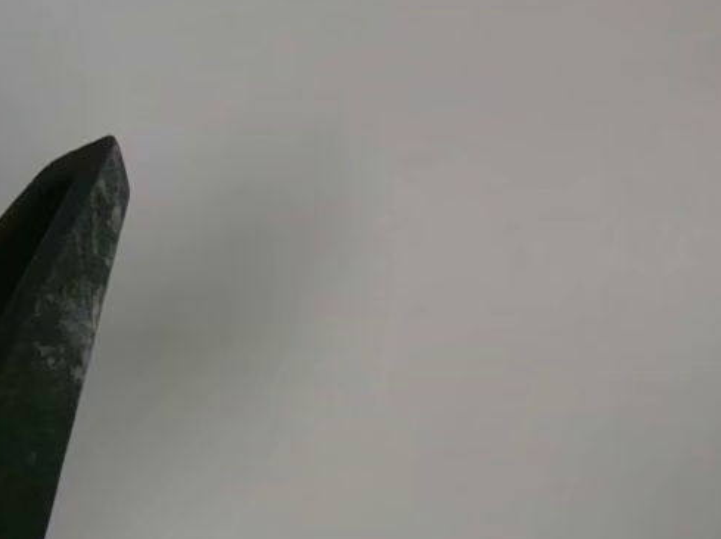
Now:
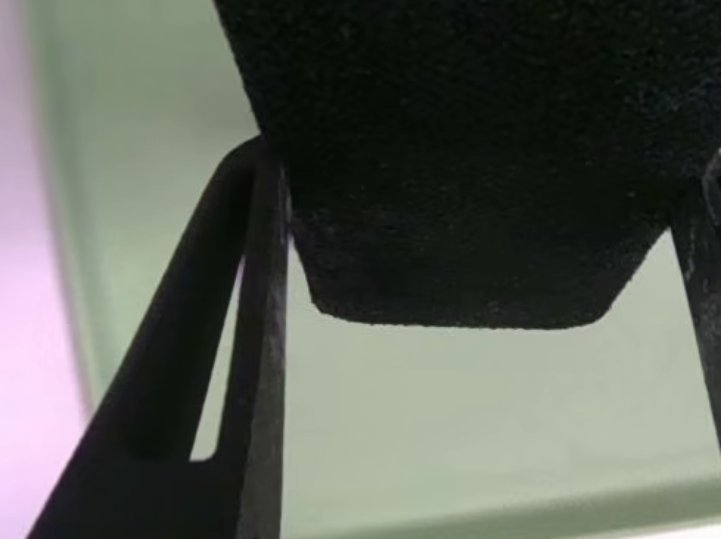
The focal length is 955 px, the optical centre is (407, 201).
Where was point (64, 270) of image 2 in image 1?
out of view
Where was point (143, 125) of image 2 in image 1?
out of view
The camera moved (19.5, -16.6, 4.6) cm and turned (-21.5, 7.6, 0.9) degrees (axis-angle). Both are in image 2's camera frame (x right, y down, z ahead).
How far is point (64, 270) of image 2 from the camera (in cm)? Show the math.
Match in image 1: out of view, so can't triangulate
Depth ~ 25.8 cm
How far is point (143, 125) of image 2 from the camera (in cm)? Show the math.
Match in image 1: out of view, so can't triangulate
Depth ~ 25.3 cm
